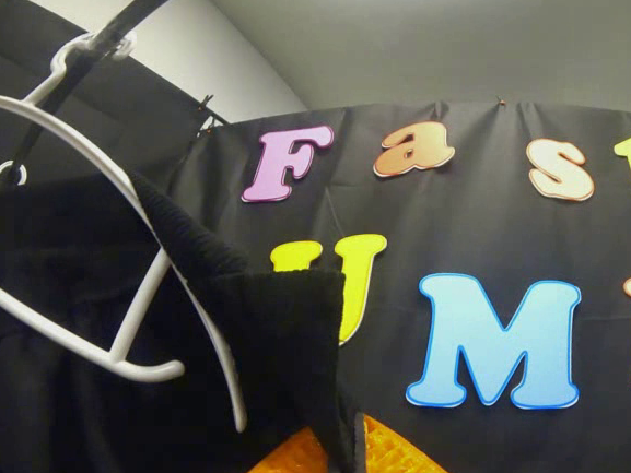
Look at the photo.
| depth reading for the point at (512, 51) (centimeters) | 180.0 |
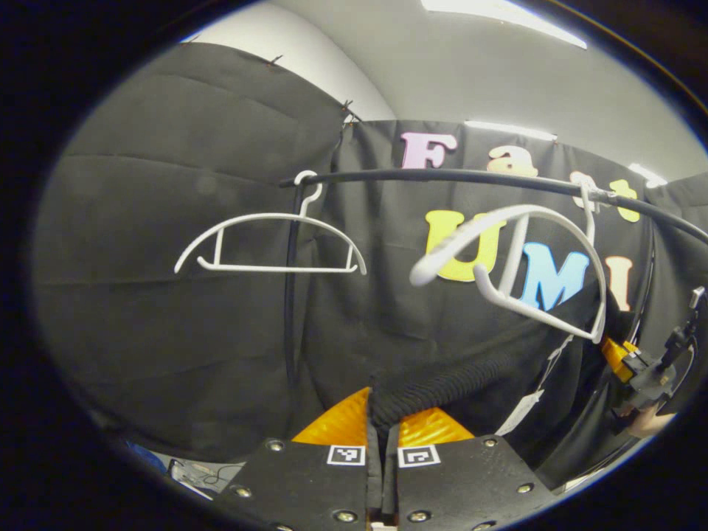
| depth reading for the black rail seen at (439, 177) (centimeters) | 26.8 |
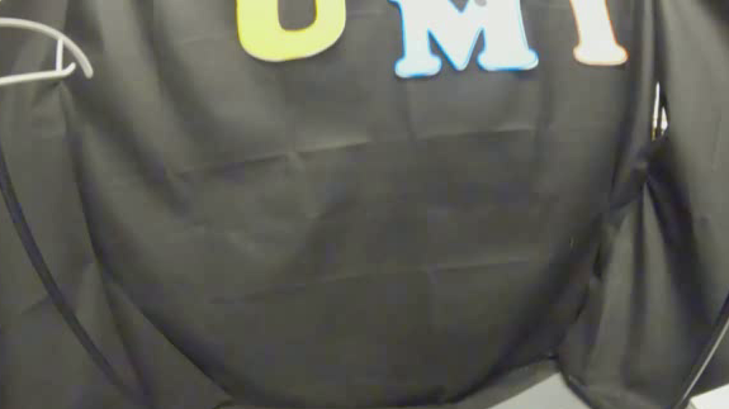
| depth reading for the point at (620, 288) (centimeters) | 108.3 |
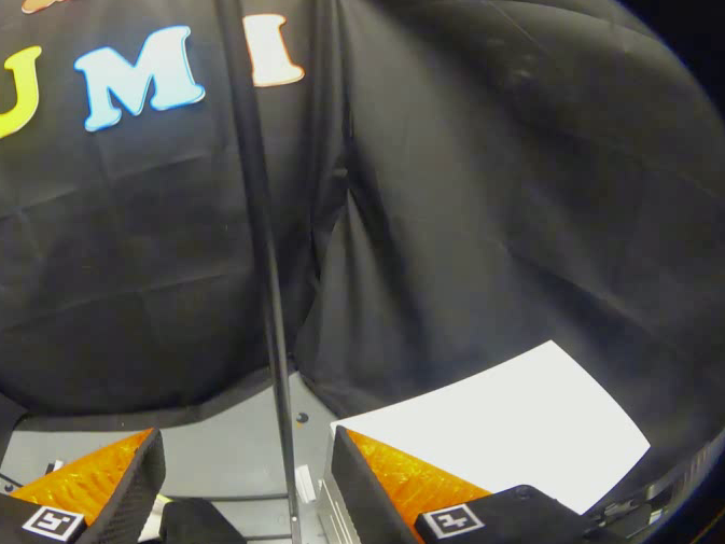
| depth reading for the point at (187, 115) (centimeters) | 75.2 |
